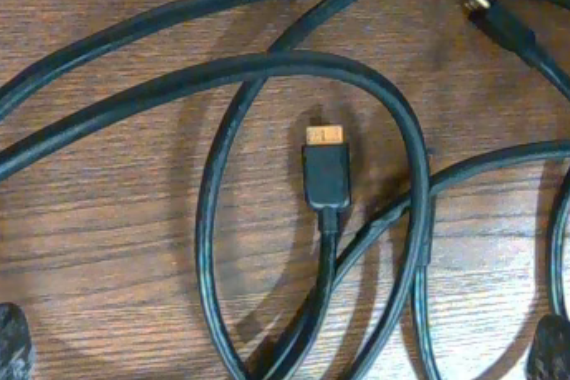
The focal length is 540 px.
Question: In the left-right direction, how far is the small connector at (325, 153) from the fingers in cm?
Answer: Right 1.2 cm

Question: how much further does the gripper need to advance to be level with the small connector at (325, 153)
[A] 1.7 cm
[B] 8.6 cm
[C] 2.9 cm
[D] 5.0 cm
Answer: [B] 8.6 cm

